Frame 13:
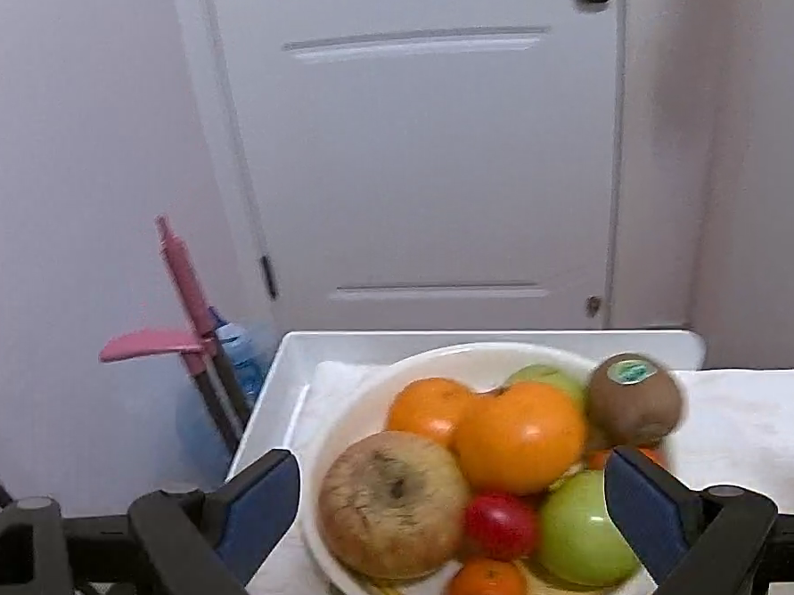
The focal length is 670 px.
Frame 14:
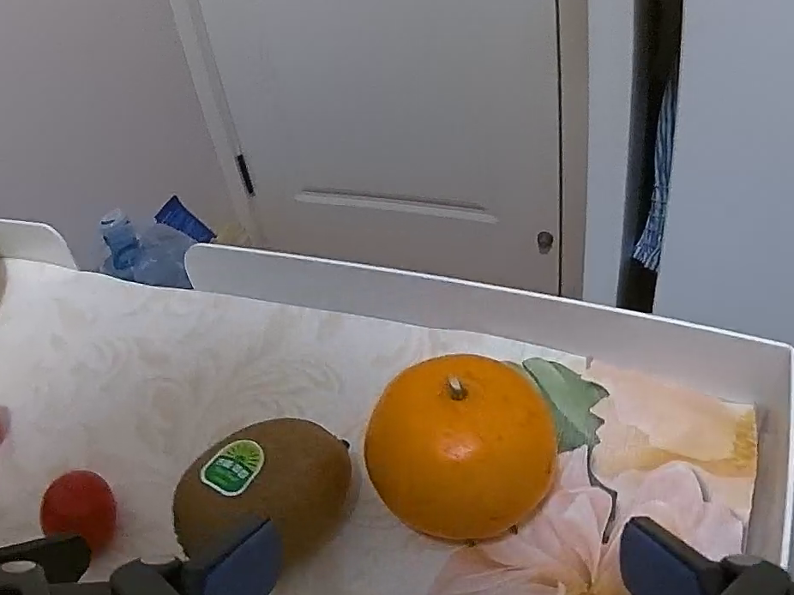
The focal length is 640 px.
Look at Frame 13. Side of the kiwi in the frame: right.
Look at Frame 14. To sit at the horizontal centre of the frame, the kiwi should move right.
